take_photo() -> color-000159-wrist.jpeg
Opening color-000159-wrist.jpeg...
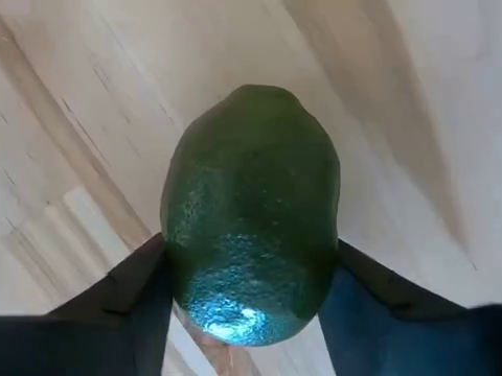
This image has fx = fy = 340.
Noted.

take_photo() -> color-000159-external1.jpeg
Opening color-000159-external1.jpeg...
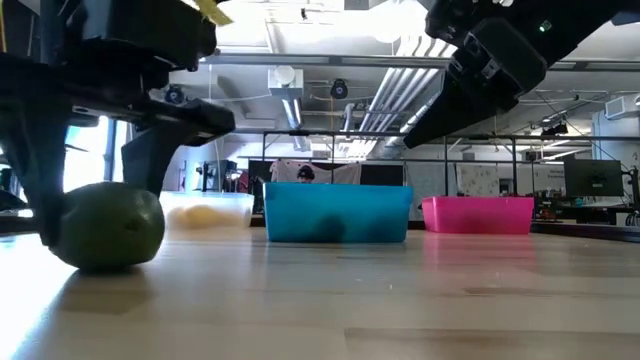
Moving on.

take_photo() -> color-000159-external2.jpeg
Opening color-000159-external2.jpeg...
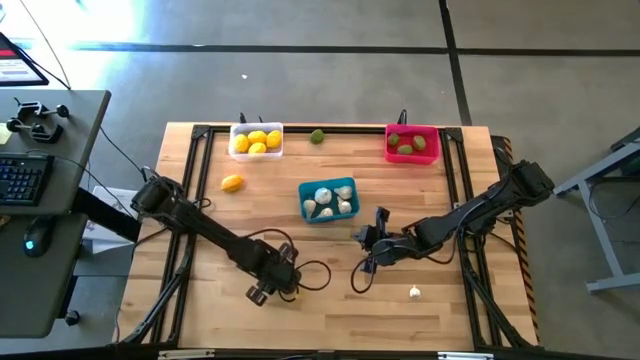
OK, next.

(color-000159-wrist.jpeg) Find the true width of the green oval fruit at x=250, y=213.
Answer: 1.7 in or so.
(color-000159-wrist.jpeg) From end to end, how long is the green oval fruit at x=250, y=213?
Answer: Roughly 2.6 in.
